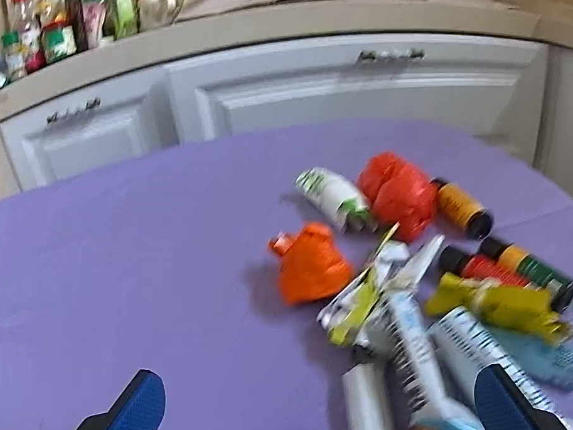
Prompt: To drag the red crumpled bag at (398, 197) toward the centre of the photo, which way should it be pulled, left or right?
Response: left

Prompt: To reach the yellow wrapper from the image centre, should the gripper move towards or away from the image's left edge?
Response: away from

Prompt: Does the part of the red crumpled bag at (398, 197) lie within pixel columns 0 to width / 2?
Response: no

